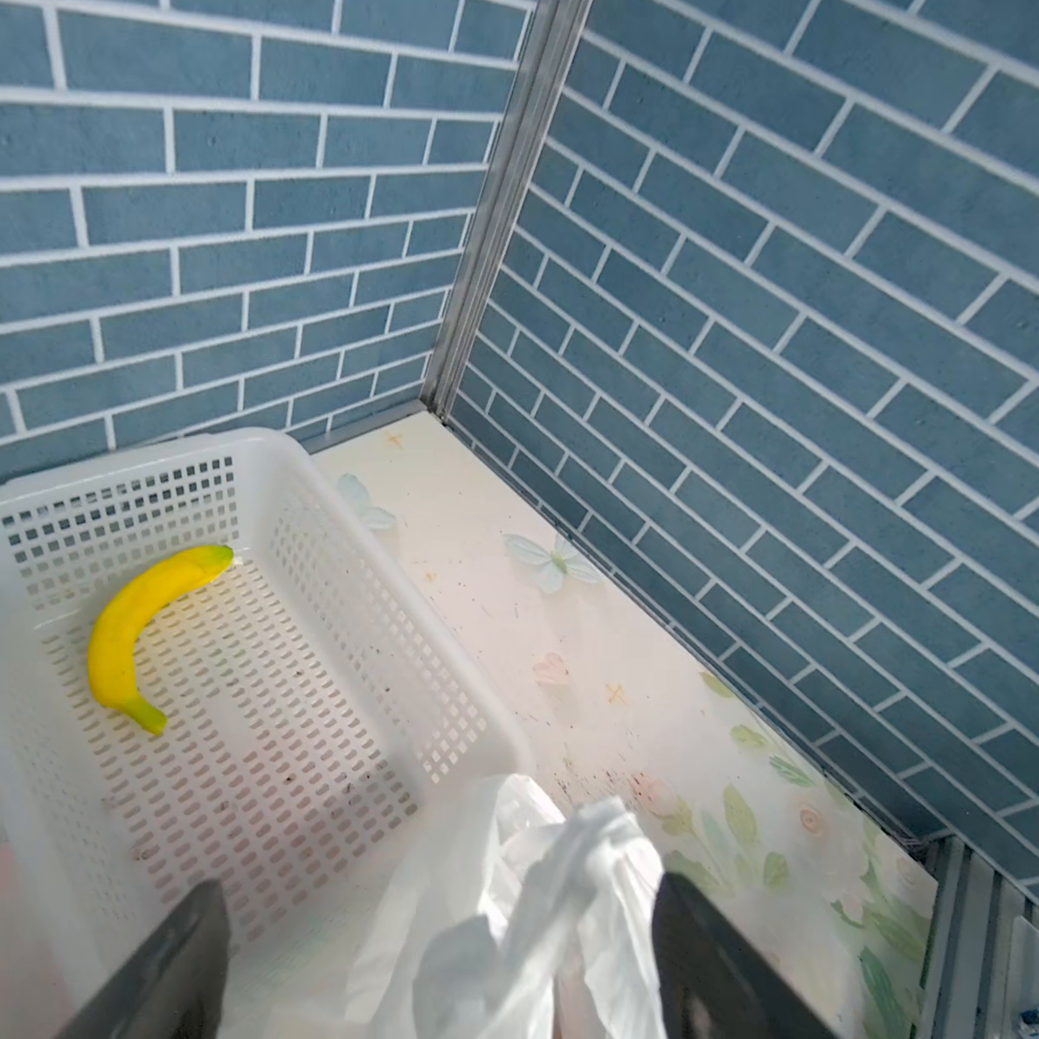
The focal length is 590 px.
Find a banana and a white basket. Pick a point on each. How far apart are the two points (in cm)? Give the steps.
Banana: pixel (192, 567), depth ≈ 47.8 cm
White basket: pixel (332, 709), depth ≈ 47.3 cm
Gap in the image plane ≈ 15.6 cm
Depth gap = 47.8 − 47.3 = 0.5 cm
Total distance = √(gap in the image plane² + depth gap²) = √(15.6² + 0.5²) = 15.6 cm
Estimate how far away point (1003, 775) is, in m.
0.536
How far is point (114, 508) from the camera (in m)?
0.438
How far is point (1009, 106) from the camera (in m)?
0.386
